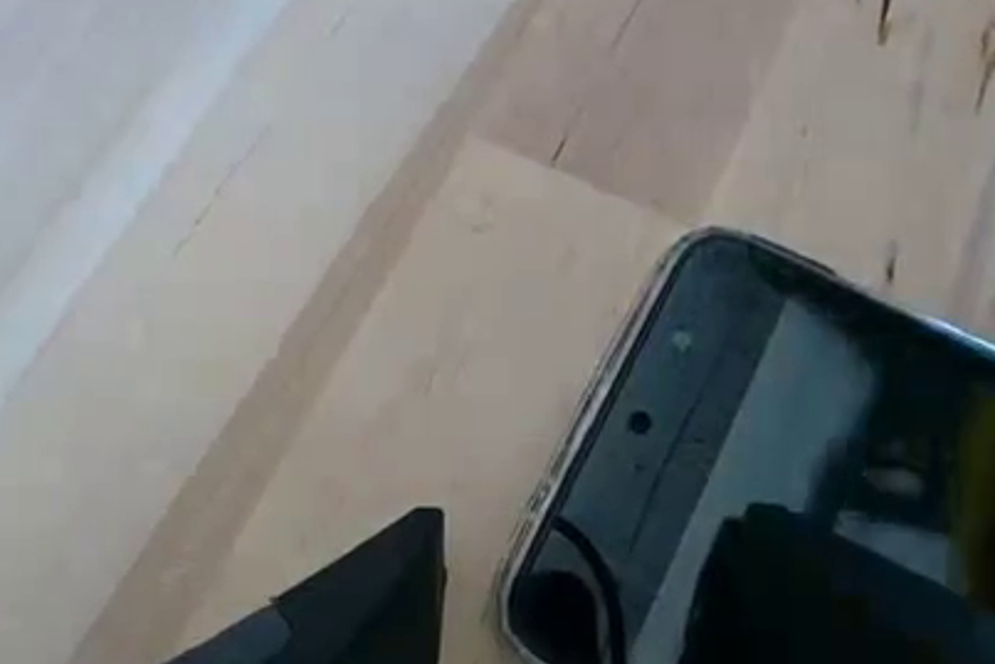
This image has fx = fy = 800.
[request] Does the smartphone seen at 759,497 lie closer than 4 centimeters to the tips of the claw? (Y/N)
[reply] Y.
